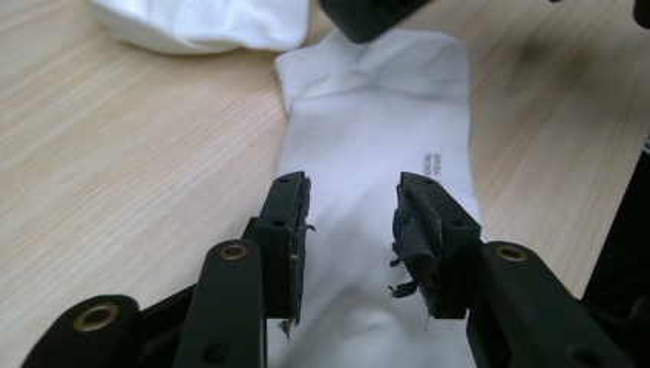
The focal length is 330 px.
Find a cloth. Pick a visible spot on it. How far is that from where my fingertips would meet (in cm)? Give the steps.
Where the fingertips would meet: pixel (353, 206), depth ≈ 11.4 cm
Cloth: pixel (177, 26), depth ≈ 14.2 cm
Ahead = object depth − fingertip depth = 14.2 − 11.4 = 2.8 cm
Right of the fingertips ≈ -7.3 cm
Down from the fingertips ≈ -7.5 cm
Straight-line distance = √(ahead² + right² + down²) = √(2.8² + (-7.3)² + (-7.5)²) = 10.8 cm
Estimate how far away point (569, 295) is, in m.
0.06
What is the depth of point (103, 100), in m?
0.14
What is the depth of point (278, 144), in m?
0.14
